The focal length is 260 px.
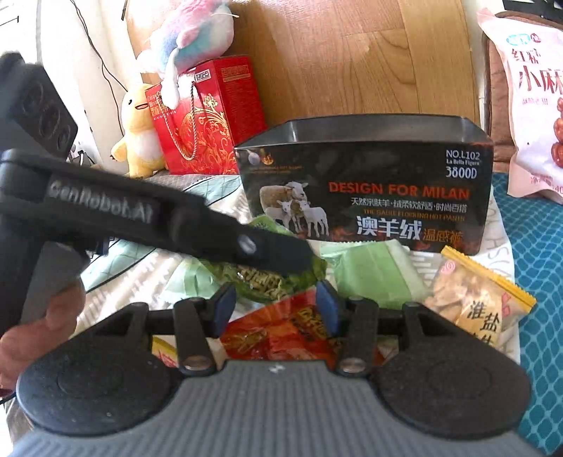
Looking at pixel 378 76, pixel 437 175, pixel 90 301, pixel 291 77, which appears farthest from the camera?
pixel 291 77

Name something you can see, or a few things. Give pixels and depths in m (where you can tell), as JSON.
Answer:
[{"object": "teal mat", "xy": [542, 266]}, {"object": "pastel plush", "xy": [197, 31], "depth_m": 0.294}, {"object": "red gift bag", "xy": [208, 129], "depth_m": 0.409}, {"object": "yellow plush toy", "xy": [139, 133], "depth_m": 0.493}, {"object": "open black tin box", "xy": [366, 190], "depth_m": 0.174}, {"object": "wooden panel", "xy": [356, 57], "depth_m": 0.312}]

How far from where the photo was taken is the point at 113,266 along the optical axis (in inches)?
9.41

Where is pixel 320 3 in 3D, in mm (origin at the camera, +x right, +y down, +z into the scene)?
(68, -327, 278)

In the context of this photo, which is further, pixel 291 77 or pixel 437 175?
pixel 291 77

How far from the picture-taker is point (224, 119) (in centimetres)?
38.1

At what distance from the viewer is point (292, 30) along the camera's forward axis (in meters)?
0.331

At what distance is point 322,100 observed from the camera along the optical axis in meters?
0.388

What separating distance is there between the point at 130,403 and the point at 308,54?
1.448 ft

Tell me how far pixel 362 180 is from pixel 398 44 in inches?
10.13

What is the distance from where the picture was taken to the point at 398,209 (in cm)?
16.9

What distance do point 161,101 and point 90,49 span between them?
0.502 metres

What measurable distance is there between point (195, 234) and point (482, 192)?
17.0 centimetres

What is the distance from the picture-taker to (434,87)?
0.914 ft

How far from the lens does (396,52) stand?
0.273 m

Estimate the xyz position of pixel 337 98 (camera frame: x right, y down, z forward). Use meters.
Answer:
(0.100, -0.201, 0.373)

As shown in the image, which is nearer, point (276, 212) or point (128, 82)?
point (276, 212)

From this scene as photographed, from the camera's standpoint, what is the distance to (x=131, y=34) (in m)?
0.507
